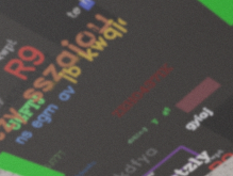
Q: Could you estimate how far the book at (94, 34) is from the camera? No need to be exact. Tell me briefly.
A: The depth of the book at (94, 34) is 147 millimetres.
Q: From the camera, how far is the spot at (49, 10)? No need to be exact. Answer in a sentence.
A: From where the picture was taken, the spot at (49, 10) is about 139 millimetres away.
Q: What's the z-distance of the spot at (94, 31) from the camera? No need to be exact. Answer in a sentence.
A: The picture puts the spot at (94, 31) at a depth of 146 millimetres.
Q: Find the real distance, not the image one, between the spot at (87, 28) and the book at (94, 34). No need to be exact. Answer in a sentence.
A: From the spot at (87, 28) to the book at (94, 34) it is 3 millimetres.
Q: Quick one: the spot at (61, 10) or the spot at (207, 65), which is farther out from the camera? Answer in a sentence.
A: Measured from the camera, the farther of the spot at (207, 65) and the spot at (61, 10) is the spot at (207, 65).
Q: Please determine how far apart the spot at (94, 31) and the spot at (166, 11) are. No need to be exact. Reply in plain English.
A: Straight-line distance, the spot at (94, 31) to the spot at (166, 11): 23 millimetres.
